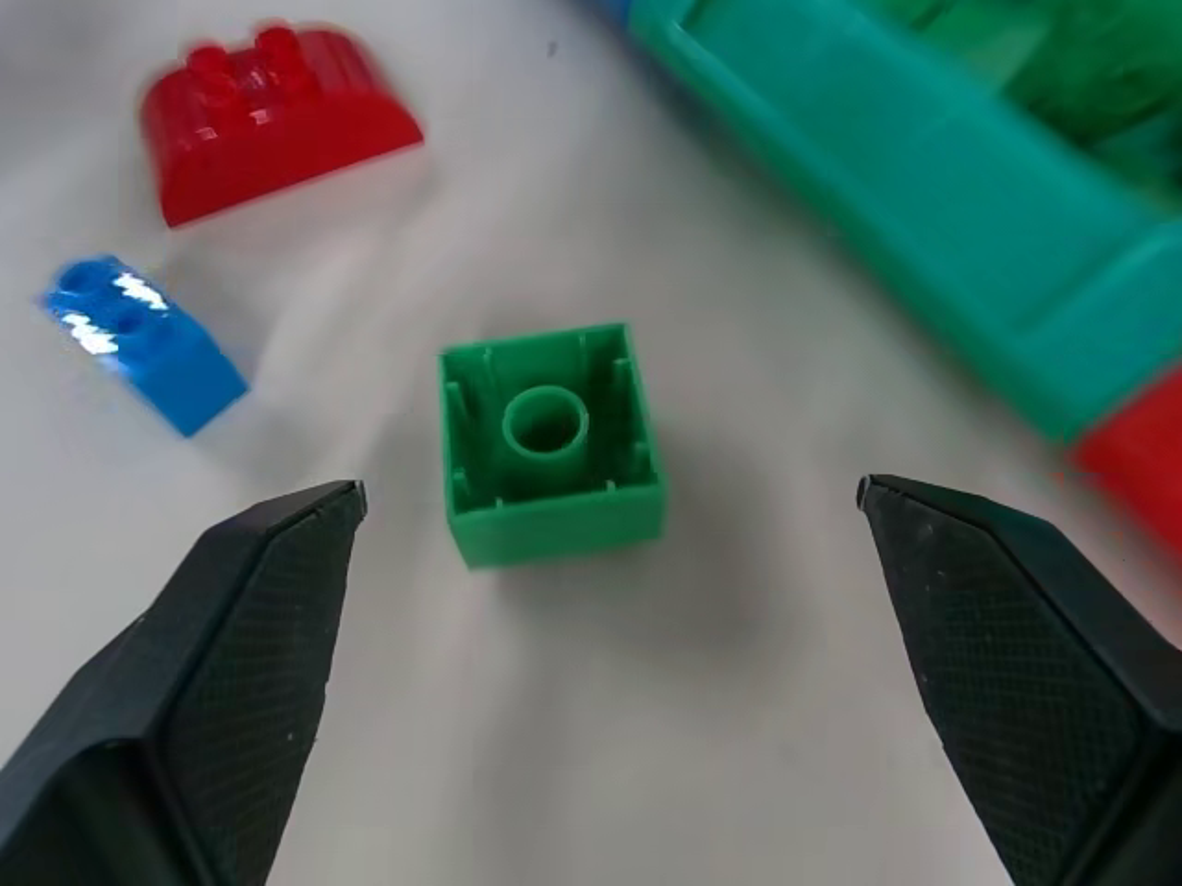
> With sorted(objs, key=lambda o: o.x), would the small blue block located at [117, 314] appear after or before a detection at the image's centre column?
Before
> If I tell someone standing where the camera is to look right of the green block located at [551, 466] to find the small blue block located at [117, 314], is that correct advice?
No
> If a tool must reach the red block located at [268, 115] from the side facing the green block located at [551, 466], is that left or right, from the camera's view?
Right
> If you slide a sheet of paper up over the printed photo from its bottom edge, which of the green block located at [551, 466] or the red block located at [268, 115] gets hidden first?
The green block
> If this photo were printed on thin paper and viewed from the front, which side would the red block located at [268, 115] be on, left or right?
Left
